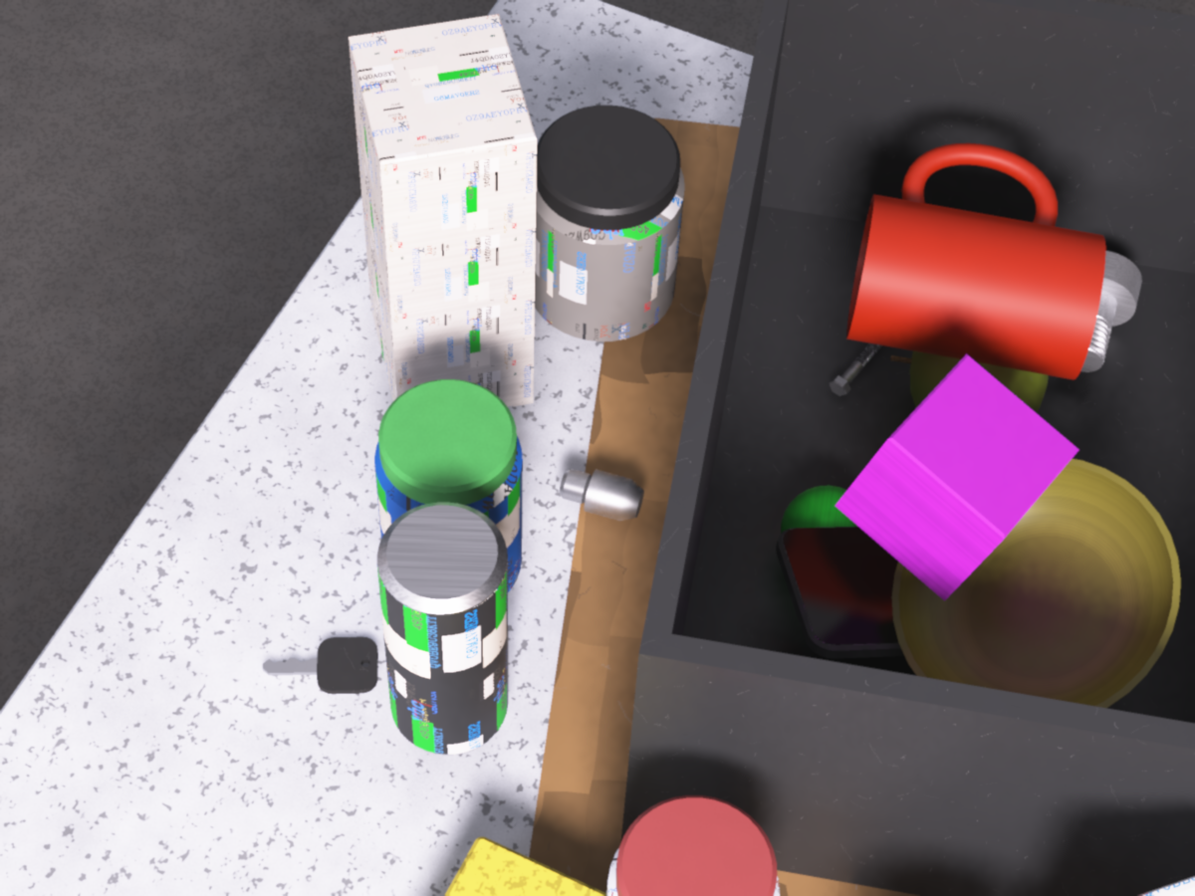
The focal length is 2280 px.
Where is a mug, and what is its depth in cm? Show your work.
Position in the image: (977, 274)
Edges: (863, 232), (1103, 275)
Span in the image = sqrt((1103 - 863)**2 + (275 - 232)**2) = 244 px
Physical span ~ 10.7 cm
Distance from the camera = focal length * physical span / span in the image = 2280 * 10.7 / 244 = 100.0 cm
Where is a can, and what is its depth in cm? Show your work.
Position in the image: (445, 626)
Edges: (383, 628), (507, 628)
Span in the image = 507 - 383 = 124 px
Physical span ~ 5.1 cm
Distance from the camera = focal length * physical span / span in the image = 2280 * 5.1 / 124 = 93.8 cm
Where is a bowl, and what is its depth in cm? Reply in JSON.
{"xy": [1054, 598], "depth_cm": 98.0}
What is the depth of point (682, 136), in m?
1.226
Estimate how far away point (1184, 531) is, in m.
1.091
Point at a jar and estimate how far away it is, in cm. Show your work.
Position in the image: (606, 222)
Edges: (608, 341), (611, 106)
Span in the image = sqrt((611 - 608)**2 + (341 - 106)**2) = 235 px
Physical span ~ 11.8 cm
Distance from the camera = focal length * physical span / span in the image = 2280 * 11.8 / 235 = 114.5 cm
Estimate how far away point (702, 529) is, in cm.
108.3
